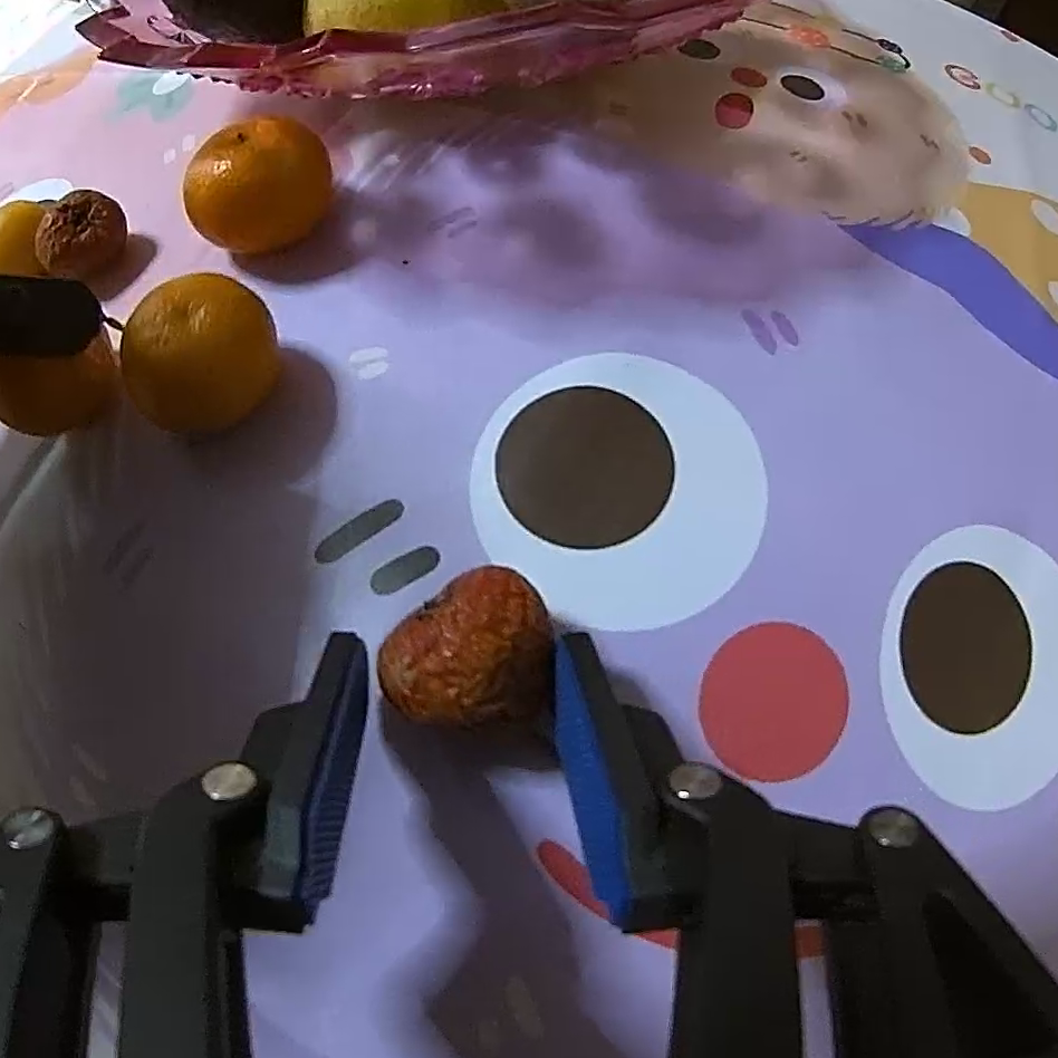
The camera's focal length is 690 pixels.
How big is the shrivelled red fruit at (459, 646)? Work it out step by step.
Actual size ≈ 3.0 cm
Endpoints: (380, 646), (552, 646)
Size in pixels = 552 - 380 = 172 px
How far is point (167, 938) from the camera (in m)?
0.050
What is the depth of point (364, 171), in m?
0.207
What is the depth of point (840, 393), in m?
0.150
